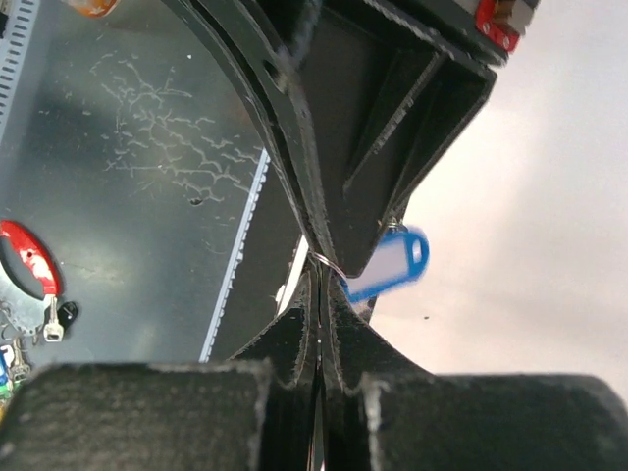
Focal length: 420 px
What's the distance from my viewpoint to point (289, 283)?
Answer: The camera is 45.2 centimeters from point (289, 283).
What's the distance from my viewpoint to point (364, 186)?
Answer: The camera is 13.2 centimeters from point (364, 186).
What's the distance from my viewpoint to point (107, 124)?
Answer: The camera is 50.1 centimeters from point (107, 124).
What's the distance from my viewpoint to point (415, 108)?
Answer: The camera is 12.9 centimeters from point (415, 108).
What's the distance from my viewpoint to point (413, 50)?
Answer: The camera is 11.1 centimeters from point (413, 50).
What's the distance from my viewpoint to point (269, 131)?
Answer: The camera is 12.8 centimeters from point (269, 131).
